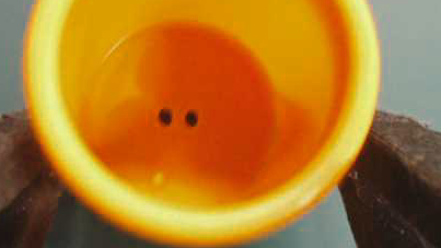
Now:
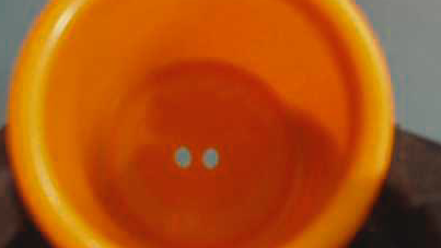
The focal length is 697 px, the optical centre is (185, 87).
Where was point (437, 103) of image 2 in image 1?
out of view
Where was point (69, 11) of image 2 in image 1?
moved
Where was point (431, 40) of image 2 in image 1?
out of view
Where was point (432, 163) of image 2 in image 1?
on the gripper
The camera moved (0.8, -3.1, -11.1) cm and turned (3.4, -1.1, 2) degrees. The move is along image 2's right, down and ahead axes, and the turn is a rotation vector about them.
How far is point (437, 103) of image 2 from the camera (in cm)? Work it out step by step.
Same point in image 1: out of view, so can't triangulate
Depth ≈ 30.4 cm
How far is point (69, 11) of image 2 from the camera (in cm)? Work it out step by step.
Same point in image 1: it moved, so can't triangulate
Depth ≈ 10.7 cm
